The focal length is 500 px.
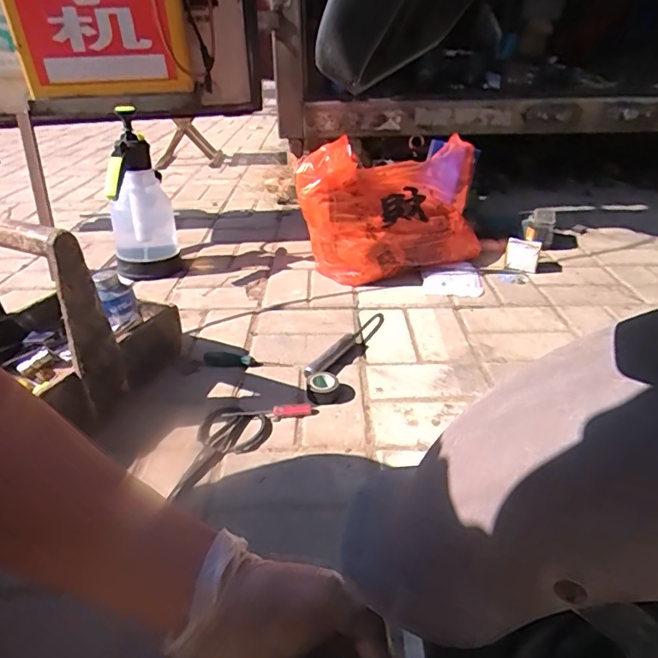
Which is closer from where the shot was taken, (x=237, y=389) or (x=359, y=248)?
(x=237, y=389)

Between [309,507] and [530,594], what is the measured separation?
1.413 feet

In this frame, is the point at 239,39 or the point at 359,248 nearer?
the point at 359,248

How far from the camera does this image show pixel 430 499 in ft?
0.701

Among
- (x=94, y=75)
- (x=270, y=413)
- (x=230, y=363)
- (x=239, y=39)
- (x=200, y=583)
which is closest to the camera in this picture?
(x=200, y=583)

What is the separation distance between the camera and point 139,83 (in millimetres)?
1156

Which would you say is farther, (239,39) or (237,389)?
(239,39)

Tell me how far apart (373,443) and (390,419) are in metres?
0.056

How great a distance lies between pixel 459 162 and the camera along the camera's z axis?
3.918 ft

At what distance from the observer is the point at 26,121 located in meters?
1.156

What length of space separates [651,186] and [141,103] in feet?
5.123

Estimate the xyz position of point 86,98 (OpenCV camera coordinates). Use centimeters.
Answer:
(-56.1, -53.3, 115.1)

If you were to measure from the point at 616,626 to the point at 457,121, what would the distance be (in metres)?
1.652

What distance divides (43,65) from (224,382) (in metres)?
0.855

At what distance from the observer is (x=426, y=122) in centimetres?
154.8

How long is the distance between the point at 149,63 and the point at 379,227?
0.645m

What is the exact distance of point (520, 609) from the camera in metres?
0.178

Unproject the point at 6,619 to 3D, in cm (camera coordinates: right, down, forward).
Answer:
(-29.9, 26.9, 46.1)

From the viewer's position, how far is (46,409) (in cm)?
29.3

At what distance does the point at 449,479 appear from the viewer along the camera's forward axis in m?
0.200

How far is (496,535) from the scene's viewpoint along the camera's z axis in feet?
0.577

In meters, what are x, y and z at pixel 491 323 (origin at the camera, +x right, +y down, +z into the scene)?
(0.314, -0.011, 0.960)

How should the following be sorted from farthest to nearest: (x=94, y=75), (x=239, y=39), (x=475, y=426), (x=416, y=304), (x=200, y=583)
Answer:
(x=239, y=39), (x=94, y=75), (x=416, y=304), (x=200, y=583), (x=475, y=426)
